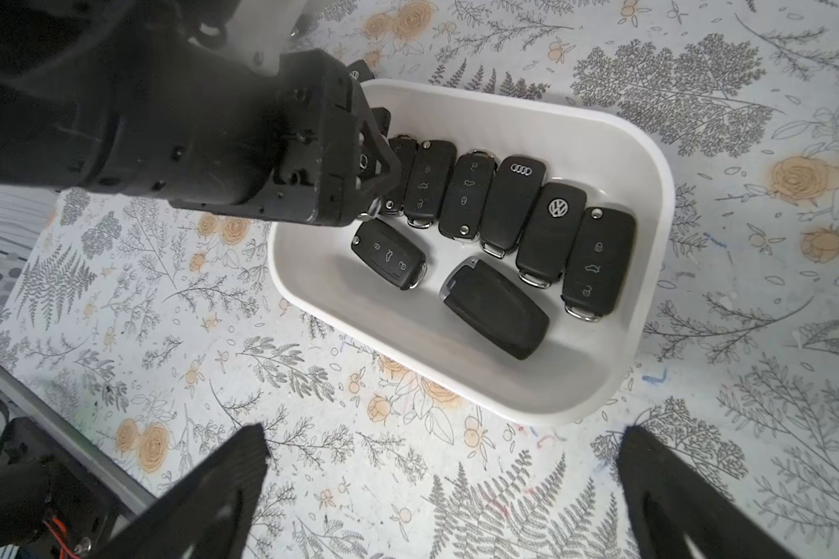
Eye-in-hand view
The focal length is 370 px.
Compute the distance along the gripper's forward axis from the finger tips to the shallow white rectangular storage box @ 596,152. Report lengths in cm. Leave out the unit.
16.5
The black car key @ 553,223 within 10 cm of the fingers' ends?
no
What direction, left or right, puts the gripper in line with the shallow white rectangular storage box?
right
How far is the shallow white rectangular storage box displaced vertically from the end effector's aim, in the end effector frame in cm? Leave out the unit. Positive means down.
-3.0
